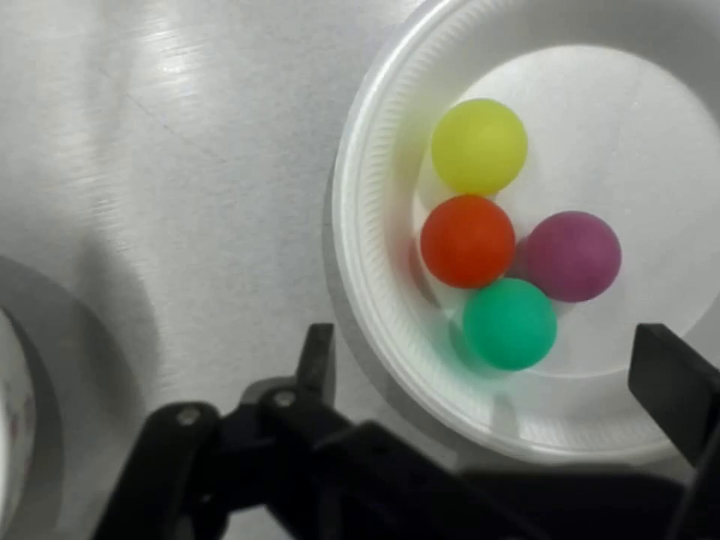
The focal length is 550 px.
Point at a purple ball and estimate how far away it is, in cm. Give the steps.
Position in the image: (573, 250)
Endpoints: (536, 227), (610, 285)
Apparent size = sqrt((610 - 536)^2 + (285 - 227)^2) = 94 px
Real size ≈ 3.7 cm
Depth = focal length * real size / apparent size = 550 * 3.7 / 94 = 21.6 cm
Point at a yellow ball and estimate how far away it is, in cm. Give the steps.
Position in the image: (480, 141)
Endpoints: (431, 147), (527, 147)
Apparent size = 527 - 431 = 96 px
Real size ≈ 4.0 cm
Depth = focal length * real size / apparent size = 550 * 4.0 / 96 = 22.9 cm
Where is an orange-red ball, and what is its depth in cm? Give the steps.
Position in the image: (466, 241)
Endpoints: (420, 241), (514, 241)
Apparent size = 514 - 420 = 94 px
Real size ≈ 3.8 cm
Depth = focal length * real size / apparent size = 550 * 3.8 / 94 = 22.2 cm
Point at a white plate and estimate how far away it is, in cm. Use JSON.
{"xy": [670, 94], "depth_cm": 24.8}
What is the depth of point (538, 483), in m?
0.093
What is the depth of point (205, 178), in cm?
24.5
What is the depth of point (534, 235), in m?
0.234
